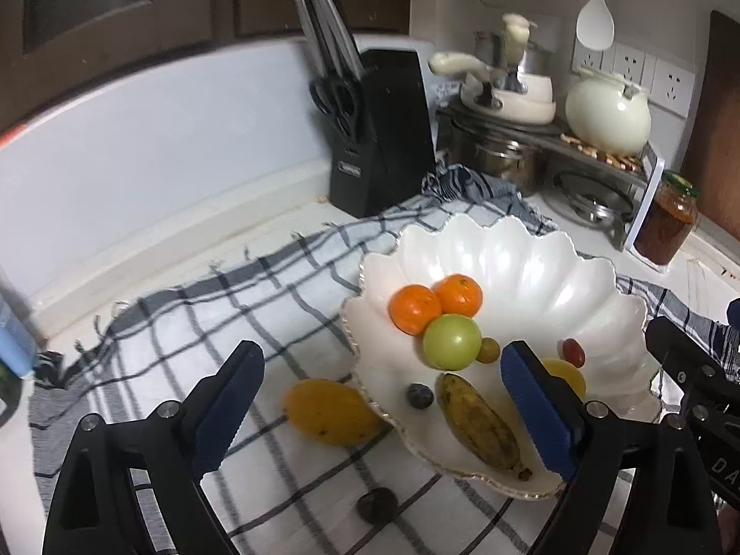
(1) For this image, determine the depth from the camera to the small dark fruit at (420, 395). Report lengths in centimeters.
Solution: 22.7
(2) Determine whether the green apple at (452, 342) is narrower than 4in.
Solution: yes
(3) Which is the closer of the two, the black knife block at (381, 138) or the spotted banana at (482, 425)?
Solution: spotted banana
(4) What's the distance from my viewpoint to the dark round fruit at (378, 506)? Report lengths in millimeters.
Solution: 161
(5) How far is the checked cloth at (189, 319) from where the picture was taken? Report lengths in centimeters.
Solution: 29.3
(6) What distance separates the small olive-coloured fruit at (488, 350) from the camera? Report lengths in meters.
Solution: 0.256
